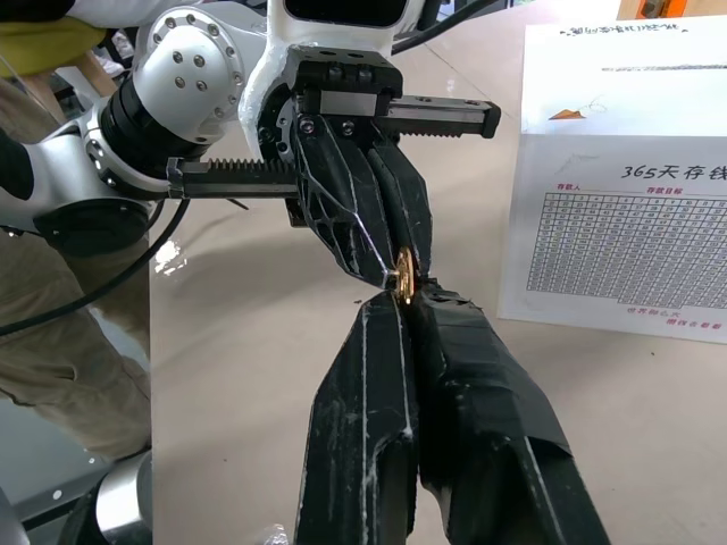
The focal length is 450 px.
> Which is closer: the point at (x=635, y=443), the gold coin at (x=401, y=273)?
gold coin at (x=401, y=273)
> Which is nearer to us in this shot, the point at (x=223, y=70) or the point at (x=89, y=244)?
point at (x=223, y=70)
> depth from camera for the point at (x=550, y=317)
Give it in inches. Round it.
12
> distance from camera to the point at (x=567, y=349)? Give it in inches. Round it.
11
